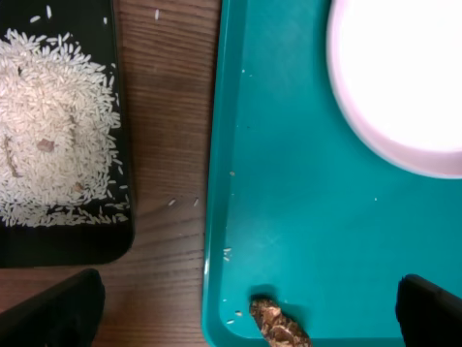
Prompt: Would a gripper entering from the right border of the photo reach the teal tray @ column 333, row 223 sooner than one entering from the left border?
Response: yes

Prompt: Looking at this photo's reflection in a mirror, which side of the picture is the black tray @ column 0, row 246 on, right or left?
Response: right

